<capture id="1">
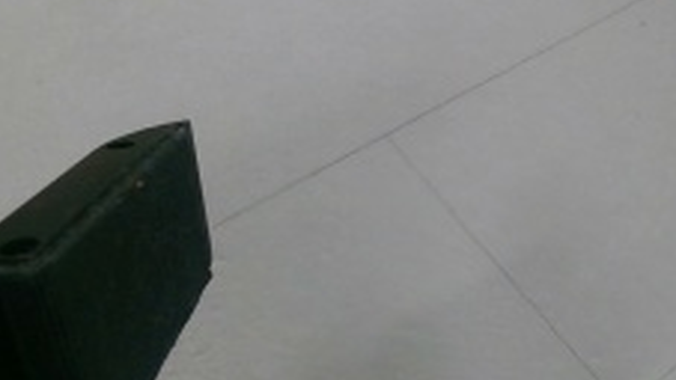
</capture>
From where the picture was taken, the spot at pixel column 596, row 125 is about 17.5 cm away.
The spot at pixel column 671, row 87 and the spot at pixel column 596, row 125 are 2.9 cm apart.
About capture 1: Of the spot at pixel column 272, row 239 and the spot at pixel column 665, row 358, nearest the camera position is the spot at pixel column 665, row 358.
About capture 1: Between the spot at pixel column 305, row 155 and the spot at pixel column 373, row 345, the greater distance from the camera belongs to the spot at pixel column 305, row 155.
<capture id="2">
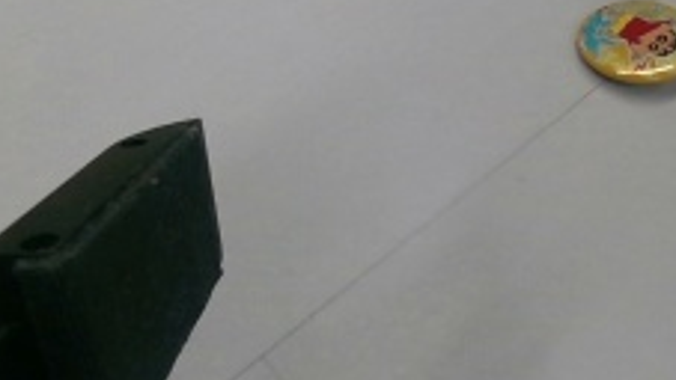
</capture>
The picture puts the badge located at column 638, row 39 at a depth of 21.7 cm.
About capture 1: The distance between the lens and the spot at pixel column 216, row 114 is 18.6 cm.
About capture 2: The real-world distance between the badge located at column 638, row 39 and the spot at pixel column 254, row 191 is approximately 14.2 cm.
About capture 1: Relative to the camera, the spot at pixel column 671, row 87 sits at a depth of 18.1 cm.
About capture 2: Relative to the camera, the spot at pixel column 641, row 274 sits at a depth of 17.7 cm.
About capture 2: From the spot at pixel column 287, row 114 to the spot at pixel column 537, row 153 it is 8.4 cm.
